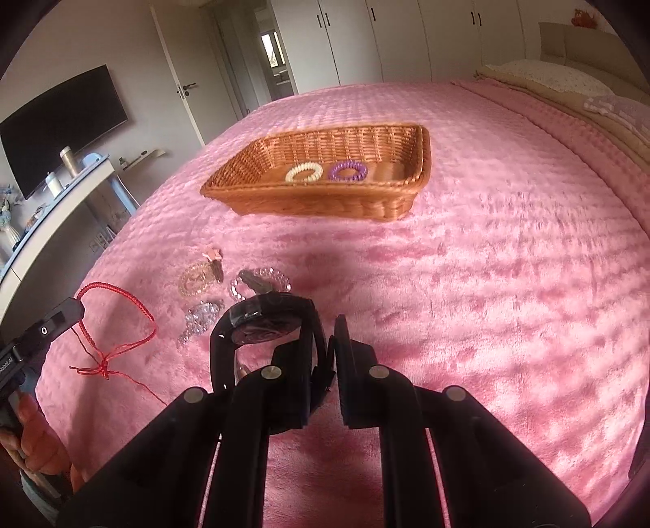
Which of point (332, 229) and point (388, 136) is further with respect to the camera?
point (388, 136)

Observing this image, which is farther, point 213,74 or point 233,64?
point 233,64

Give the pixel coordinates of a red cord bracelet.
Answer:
(116, 321)

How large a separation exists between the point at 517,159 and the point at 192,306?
53.7cm

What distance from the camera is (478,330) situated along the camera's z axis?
156mm

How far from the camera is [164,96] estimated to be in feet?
4.719

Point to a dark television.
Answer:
[61, 130]

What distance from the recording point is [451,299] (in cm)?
18.2

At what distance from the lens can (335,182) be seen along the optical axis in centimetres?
22.3

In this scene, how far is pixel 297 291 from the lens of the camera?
222mm

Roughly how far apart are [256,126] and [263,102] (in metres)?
3.327

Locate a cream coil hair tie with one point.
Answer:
(303, 174)

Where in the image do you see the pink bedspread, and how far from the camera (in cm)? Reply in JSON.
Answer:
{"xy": [508, 264], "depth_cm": 18.8}

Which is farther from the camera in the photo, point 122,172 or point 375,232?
point 122,172

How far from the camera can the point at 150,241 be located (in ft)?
1.190

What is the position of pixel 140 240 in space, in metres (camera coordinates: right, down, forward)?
(-0.345, -0.045, 0.378)

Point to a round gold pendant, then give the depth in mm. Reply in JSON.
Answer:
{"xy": [195, 280], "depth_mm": 262}

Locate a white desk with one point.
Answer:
(61,203)

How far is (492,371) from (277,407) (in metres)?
0.149

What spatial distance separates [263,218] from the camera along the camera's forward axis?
319mm

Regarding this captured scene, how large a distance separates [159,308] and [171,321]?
34 mm

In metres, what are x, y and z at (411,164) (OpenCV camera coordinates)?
(0.112, -0.127, 0.288)

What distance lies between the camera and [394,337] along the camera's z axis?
0.173 m
